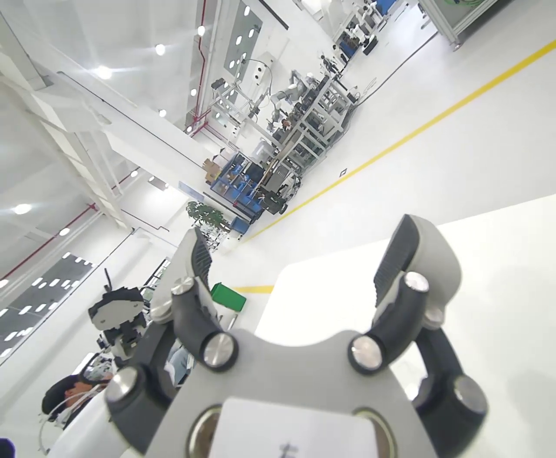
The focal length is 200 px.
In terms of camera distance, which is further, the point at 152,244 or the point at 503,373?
the point at 152,244

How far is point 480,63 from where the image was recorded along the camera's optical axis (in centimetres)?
163.9

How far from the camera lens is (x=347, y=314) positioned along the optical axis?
0.408m

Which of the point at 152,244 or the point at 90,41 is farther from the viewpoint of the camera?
the point at 152,244

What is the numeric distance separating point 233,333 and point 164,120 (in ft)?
20.419

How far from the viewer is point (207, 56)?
221.42 inches

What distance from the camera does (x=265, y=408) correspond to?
44mm

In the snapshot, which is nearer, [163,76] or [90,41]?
[90,41]

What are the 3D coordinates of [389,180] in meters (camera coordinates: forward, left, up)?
(1.753, -0.861, 0.307)

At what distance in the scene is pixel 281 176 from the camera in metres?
4.460

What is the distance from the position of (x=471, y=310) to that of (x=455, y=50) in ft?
10.021

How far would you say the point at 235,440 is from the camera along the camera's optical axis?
0.041 metres

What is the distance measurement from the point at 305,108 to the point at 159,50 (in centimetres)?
403.8

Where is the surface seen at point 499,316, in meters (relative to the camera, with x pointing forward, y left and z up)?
(0.228, -0.241, -0.121)

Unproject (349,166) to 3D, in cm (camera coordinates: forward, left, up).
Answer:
(262.9, -75.0, 65.3)

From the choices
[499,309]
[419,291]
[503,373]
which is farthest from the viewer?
[499,309]

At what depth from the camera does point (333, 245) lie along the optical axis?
186.9 cm

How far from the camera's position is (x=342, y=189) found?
241.5cm

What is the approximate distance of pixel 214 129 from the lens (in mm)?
6648

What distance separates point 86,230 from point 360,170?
7875 mm

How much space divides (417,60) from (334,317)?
12.679 ft

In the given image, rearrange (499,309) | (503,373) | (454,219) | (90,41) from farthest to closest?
(90,41) → (454,219) → (499,309) → (503,373)

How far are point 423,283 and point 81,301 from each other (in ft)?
25.486
